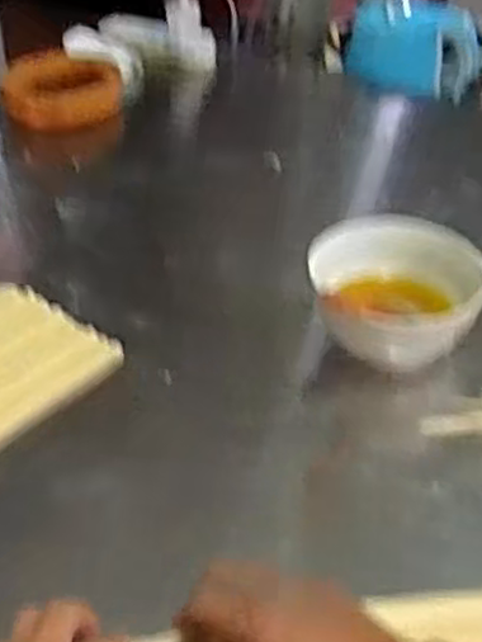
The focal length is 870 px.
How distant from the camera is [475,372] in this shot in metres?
1.30

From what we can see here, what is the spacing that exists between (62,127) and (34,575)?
27.59 inches

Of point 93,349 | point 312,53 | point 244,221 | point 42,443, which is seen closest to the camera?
point 42,443

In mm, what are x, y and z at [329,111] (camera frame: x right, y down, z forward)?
(141, -341, 1456)

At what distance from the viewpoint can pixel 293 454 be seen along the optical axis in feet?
2.36

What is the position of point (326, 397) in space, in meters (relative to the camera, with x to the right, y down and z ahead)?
(0.076, 0.070, 0.797)

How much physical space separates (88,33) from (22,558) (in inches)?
37.56

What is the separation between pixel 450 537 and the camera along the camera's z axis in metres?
0.66

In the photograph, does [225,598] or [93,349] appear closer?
[225,598]

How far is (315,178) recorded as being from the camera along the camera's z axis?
58.60 inches

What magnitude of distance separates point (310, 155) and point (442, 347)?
0.76m

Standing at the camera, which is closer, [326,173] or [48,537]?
[48,537]

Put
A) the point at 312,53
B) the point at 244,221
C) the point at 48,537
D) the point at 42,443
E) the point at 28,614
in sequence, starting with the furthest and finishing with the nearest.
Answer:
the point at 312,53 > the point at 244,221 > the point at 42,443 > the point at 48,537 > the point at 28,614

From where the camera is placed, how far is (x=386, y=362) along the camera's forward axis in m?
0.78

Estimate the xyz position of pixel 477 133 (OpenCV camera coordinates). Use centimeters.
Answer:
(33.9, -27.0, 131.6)

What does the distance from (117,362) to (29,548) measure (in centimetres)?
20.9

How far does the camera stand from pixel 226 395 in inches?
30.96

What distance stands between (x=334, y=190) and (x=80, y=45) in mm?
474

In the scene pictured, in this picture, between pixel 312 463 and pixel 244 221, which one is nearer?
pixel 312 463

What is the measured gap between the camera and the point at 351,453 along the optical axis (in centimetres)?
72.4

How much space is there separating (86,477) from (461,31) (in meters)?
1.02

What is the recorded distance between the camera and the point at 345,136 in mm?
1460

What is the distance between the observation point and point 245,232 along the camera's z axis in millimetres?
1040
